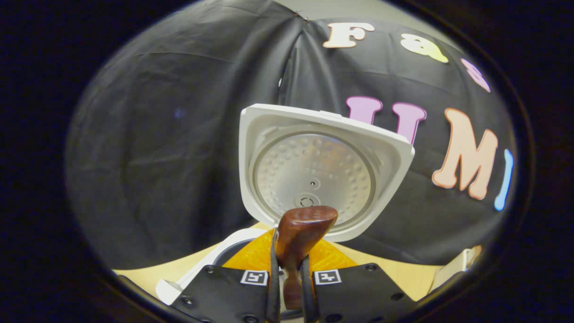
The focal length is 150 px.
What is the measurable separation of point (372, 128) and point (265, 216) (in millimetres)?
220

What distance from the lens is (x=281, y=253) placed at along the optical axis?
0.271ft

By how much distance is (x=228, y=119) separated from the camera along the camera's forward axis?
0.48 metres

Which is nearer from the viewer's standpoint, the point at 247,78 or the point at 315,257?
the point at 315,257

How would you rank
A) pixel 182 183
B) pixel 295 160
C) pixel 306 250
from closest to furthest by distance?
pixel 306 250 → pixel 295 160 → pixel 182 183

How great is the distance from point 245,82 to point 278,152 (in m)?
0.46

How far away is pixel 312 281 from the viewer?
0.06m

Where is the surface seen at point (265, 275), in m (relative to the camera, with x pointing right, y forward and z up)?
(-0.012, 0.059, -0.071)

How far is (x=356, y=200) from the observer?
0.19 meters

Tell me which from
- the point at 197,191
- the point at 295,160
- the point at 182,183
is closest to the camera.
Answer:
the point at 295,160

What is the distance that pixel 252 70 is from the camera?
48.3 cm

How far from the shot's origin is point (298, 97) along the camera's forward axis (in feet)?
1.98

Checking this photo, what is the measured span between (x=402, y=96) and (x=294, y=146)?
0.56 meters

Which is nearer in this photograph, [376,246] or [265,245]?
[265,245]

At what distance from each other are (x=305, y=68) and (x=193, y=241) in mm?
987

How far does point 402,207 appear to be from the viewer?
17.29 inches

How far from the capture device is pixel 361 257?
36.9 centimetres

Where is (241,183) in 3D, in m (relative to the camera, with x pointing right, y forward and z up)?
(-0.069, 0.222, -0.037)

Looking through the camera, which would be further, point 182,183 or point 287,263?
point 182,183

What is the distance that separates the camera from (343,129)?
0.16 m

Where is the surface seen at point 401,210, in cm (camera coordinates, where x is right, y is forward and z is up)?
(45.6, 44.1, -21.7)

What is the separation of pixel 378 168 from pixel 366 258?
0.45 m

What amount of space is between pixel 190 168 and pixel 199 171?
0.04 m
